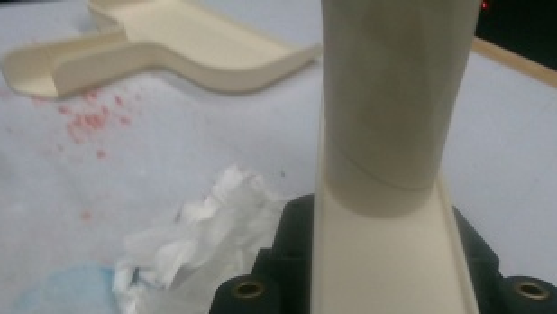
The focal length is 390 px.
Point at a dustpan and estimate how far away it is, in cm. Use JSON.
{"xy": [172, 24], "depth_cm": 32.6}
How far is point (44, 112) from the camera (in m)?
0.226
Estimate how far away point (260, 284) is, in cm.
7.5
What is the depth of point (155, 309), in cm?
13.9
